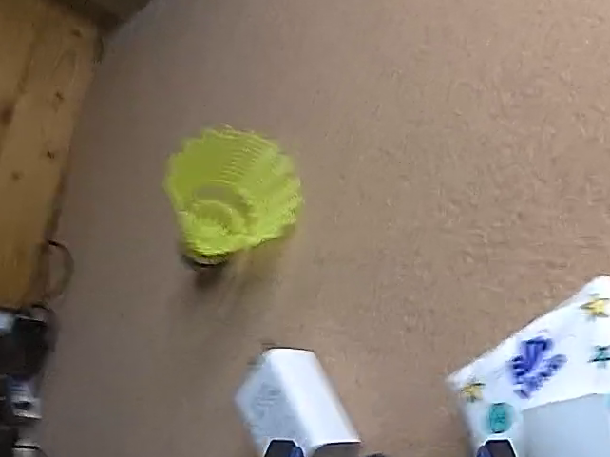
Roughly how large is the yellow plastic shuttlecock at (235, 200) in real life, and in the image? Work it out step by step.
Actual size ≈ 6.2 cm
Opposite edges: (211, 128), (252, 250)
Apparent size = √((252 − 211)² + (250 − 128)²) = 129 px
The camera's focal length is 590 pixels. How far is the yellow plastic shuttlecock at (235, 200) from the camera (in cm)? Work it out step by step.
Distance from the camera = focal length × actual size ÷ apparent size = 590 × 6.2 ÷ 129 = 28.4 cm
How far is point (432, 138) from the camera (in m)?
0.216
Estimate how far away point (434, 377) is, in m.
0.198
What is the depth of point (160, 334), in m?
0.359
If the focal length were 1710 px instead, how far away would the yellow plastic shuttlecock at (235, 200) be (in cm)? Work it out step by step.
Distance from the camera = focal length × actual size ÷ apparent size = 1710 × 6.2 ÷ 129 = 82.2 cm
